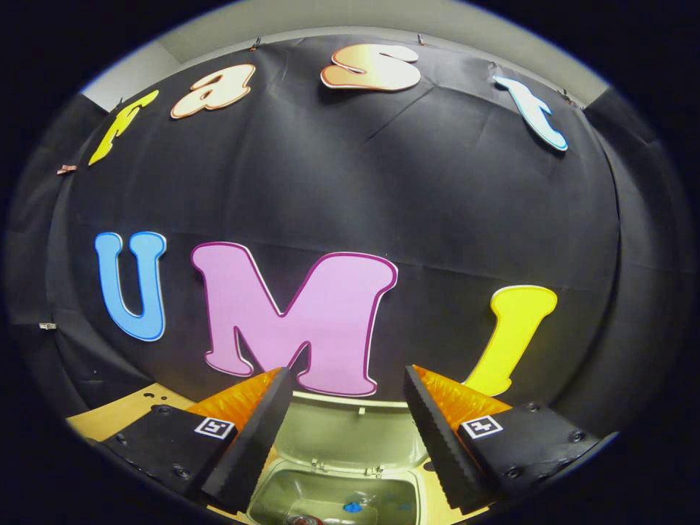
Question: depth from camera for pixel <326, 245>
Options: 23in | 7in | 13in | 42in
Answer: 13in

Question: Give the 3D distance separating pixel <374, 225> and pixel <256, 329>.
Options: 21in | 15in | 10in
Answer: 10in

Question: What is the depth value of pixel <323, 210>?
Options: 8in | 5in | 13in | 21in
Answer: 13in

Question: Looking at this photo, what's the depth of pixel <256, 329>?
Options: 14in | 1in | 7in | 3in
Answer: 14in

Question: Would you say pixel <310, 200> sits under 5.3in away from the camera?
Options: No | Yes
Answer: No

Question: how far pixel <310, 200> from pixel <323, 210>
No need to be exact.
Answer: 1in

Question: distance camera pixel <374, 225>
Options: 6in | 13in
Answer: 13in

